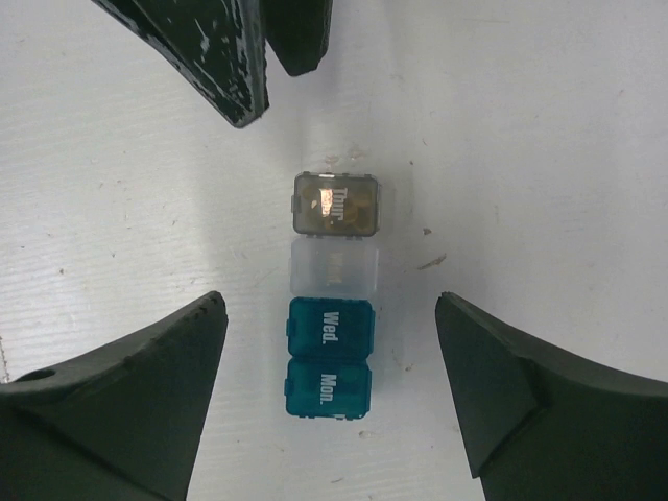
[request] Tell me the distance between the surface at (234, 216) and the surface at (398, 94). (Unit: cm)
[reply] They're about 10.2 cm apart.
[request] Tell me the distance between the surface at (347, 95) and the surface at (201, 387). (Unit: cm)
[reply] They're about 15.0 cm apart.
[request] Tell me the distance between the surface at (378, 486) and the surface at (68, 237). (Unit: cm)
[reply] They're about 21.0 cm apart.
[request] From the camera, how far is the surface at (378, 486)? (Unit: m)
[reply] Close to 0.218 m.
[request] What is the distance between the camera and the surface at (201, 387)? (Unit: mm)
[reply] Somewhere near 124 mm.
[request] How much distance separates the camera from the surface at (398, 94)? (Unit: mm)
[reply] It's 201 mm away.
